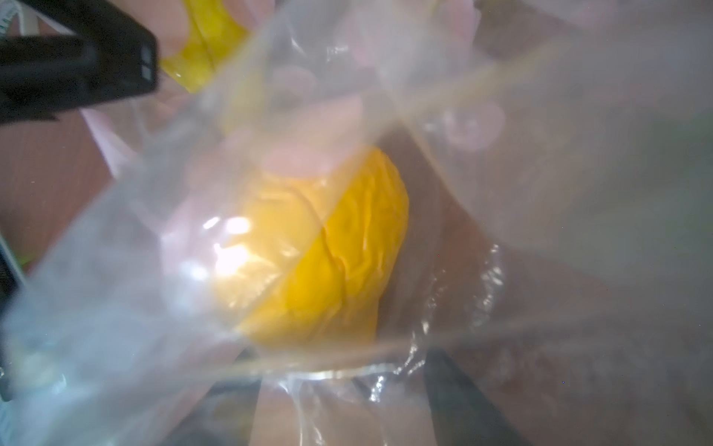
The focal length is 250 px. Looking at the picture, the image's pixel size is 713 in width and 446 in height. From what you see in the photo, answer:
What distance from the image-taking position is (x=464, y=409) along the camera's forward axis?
0.065 m

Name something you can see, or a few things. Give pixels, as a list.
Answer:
- centre-frame pear (327, 262)

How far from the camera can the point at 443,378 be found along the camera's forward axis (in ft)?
0.254

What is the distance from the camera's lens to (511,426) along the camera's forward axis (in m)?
0.058

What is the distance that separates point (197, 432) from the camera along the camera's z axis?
5.9cm

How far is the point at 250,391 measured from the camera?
0.250ft
